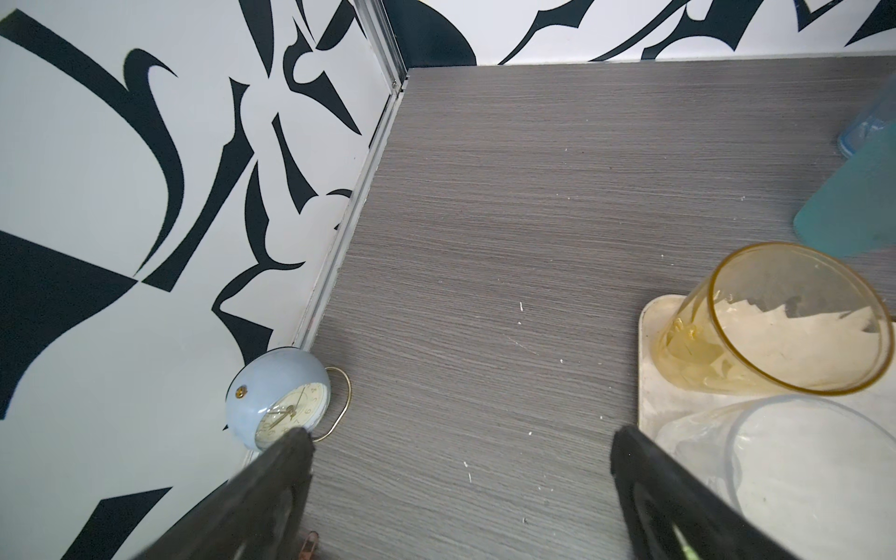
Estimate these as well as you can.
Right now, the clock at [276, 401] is 9.5 in from the gripper tips.
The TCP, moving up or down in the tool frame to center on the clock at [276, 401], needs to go 5.1 in down.
